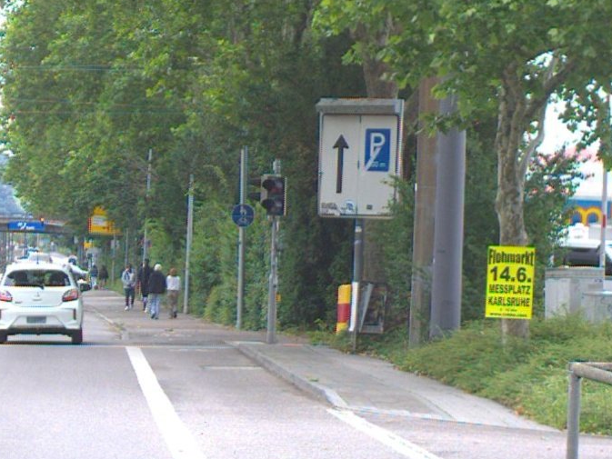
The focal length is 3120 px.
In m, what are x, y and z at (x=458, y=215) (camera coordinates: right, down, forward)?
(2.41, -0.21, 49.53)

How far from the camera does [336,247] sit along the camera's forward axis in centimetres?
6490

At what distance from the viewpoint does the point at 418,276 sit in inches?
2156

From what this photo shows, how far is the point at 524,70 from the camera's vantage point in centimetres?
3828

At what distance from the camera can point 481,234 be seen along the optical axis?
155 feet

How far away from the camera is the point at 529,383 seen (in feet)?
117

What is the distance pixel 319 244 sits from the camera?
218 feet

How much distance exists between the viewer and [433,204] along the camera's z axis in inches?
2071

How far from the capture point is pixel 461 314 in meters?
47.3

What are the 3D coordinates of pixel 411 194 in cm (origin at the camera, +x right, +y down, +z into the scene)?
(178, -57, 5293)

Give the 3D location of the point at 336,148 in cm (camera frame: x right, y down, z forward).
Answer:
(60, -162, 6315)

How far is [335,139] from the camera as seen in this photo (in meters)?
63.3
